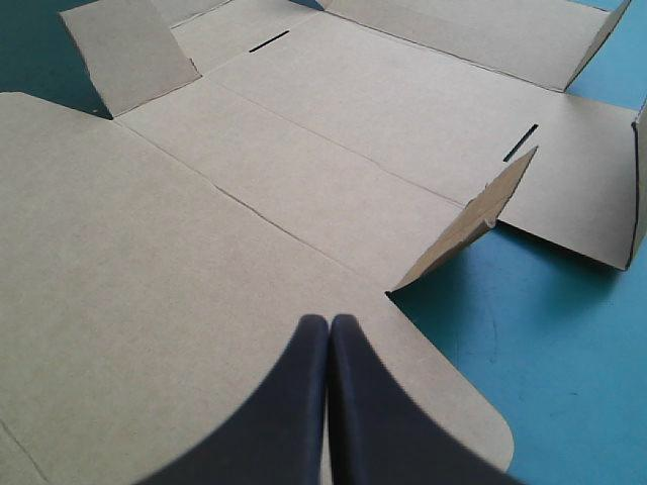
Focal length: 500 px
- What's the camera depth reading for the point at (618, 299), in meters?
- 0.306 meters
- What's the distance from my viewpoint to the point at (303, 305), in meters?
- 0.299 meters
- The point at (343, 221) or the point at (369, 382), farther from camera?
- the point at (343, 221)
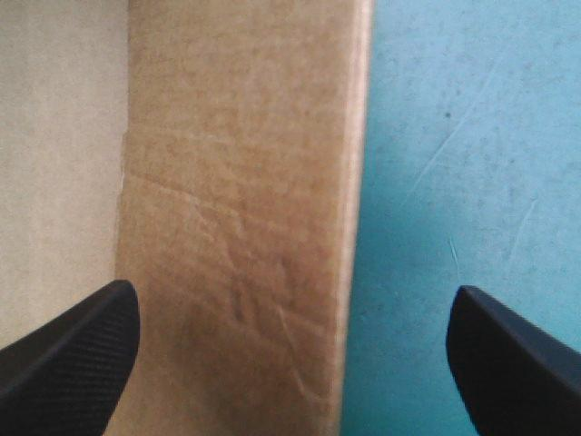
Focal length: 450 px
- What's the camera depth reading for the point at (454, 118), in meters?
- 0.181 meters
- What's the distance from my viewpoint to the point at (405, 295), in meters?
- 0.192 meters
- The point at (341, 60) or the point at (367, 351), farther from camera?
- the point at (367, 351)
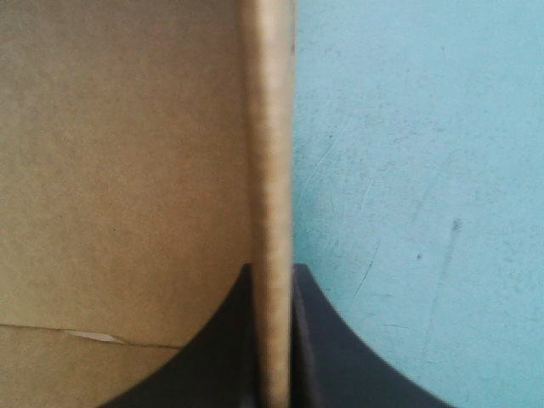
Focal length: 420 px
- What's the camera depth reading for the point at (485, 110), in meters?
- 0.339 meters
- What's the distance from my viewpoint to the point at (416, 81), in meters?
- 0.346 meters
